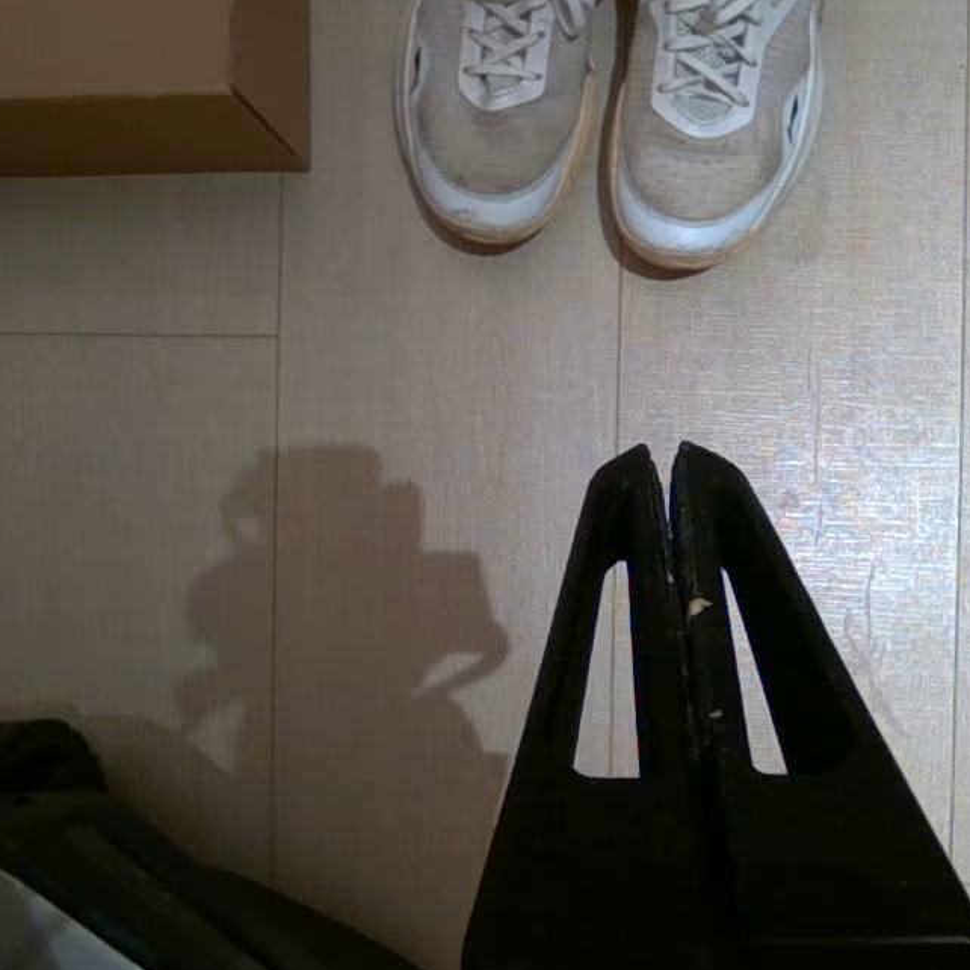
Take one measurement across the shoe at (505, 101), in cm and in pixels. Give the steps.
Actual size ≈ 11.0 cm
Endpoints: (397, 98), (593, 105)
Size in pixels = sqrt((593 - 397)^2 + (105 - 98)^2) = 196 px
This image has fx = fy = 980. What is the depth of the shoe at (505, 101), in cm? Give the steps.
Distance from the camera = focal length * actual size / size in pixels = 980 * 11.0 / 196 = 55.0 cm
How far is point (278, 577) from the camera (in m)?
0.590
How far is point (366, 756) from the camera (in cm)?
59.1
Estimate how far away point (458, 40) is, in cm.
53.0
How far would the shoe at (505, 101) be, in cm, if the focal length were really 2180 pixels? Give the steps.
Distance from the camera = focal length * actual size / size in pixels = 2180 * 11.0 / 196 = 122.3 cm
